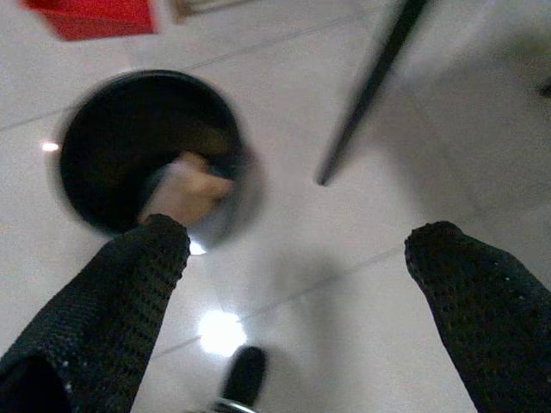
From the viewpoint of this photo, the surface at column 140, row 200 is 68.2 centimetres away.
Checking the surface at column 442, row 303 against the surface at column 265, row 260, the farther from the camera turns out to be the surface at column 265, row 260.
Looking through the camera, the surface at column 295, row 274 is about 68.1 centimetres away.
Measured in 3D, the distance from the surface at column 140, row 200 to the surface at column 442, row 303 is 66.5 centimetres.
Taking depth into account, the surface at column 265, row 260 and the surface at column 117, row 276 are 62.5 centimetres apart.
Taking depth into account, the surface at column 503, row 339 and the surface at column 295, row 274 are 62.5 centimetres apart.
The surface at column 503, row 339 has a depth from the camera of 6.6 centimetres.
The distance from the camera to the surface at column 127, row 348 is 6.8 centimetres.
